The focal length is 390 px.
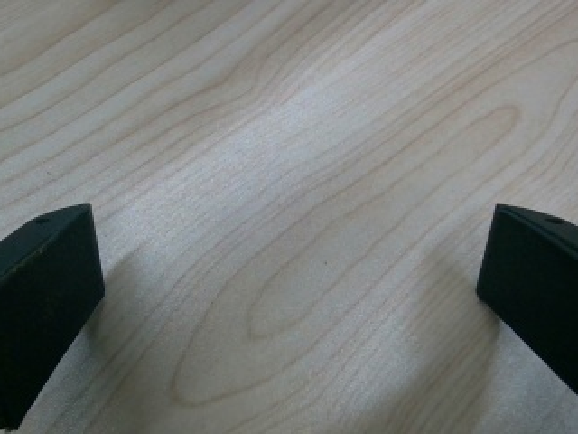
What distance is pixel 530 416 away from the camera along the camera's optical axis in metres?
0.10

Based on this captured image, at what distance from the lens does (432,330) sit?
110 mm

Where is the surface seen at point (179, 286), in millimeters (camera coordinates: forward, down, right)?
(109, 20, -31)

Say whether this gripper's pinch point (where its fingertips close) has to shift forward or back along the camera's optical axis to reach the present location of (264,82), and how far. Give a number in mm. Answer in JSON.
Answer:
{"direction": "forward", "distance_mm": 32}

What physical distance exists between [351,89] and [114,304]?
0.11 metres

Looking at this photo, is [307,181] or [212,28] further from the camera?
[212,28]

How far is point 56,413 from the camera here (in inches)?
3.63

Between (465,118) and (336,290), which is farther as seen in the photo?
(465,118)

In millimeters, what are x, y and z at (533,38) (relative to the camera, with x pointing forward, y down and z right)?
(166, -72, 98)

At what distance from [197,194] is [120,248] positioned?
0.03 m

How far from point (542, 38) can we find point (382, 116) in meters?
0.08

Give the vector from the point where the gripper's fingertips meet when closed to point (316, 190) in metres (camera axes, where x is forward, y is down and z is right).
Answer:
(0.014, -0.010, 0.008)

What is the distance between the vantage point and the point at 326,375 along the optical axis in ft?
0.34

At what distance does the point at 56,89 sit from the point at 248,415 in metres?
0.13

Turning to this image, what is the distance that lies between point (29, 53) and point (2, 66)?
0.01m

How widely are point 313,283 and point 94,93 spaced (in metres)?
0.10

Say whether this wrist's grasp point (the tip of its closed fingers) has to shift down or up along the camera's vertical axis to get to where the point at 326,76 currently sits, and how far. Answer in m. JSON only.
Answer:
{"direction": "up", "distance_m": 0.054}

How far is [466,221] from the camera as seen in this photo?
126mm

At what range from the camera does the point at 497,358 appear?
10.8 centimetres

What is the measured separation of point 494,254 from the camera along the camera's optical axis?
8.8cm

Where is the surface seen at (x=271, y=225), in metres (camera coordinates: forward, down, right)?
(0.119, 0.002, -0.005)

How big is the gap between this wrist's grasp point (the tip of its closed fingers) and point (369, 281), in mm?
27

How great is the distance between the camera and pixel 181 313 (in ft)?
0.35

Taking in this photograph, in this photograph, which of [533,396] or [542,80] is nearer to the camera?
[533,396]

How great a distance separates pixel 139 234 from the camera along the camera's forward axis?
114mm
